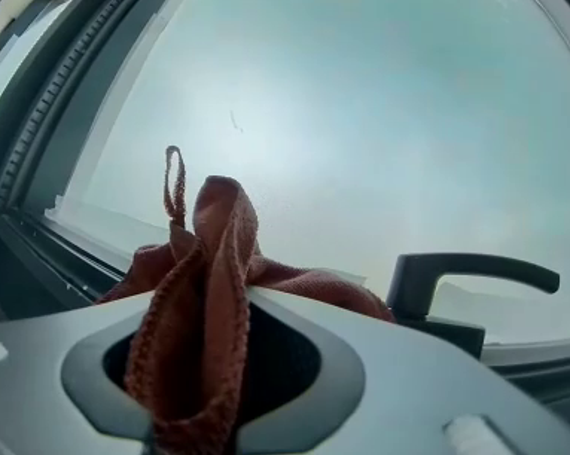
Depth reading at the point at (x=31, y=234)? Tell me briefly.
The estimated depth of the point at (x=31, y=234) from the camera is 13.1 centimetres.
Depth of the point at (x=359, y=124) from the viewer? Tell me briefly.
The estimated depth of the point at (x=359, y=124) from the camera is 19.4 centimetres.
dist the point at (x=359, y=124) to the point at (x=273, y=73)? Tell me briefly.
The point at (x=359, y=124) and the point at (x=273, y=73) are 10.8 centimetres apart.
